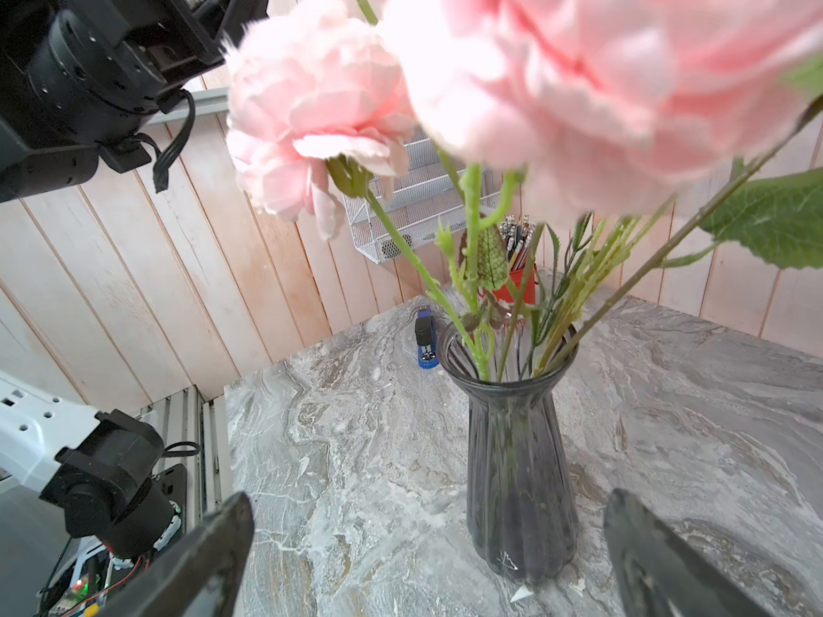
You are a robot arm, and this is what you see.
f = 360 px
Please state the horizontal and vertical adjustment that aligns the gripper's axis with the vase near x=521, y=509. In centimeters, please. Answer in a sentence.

The gripper should go 7.1 cm right and 17.6 cm down.

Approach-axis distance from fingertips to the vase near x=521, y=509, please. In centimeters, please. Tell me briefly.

Estimated 12.9 cm.

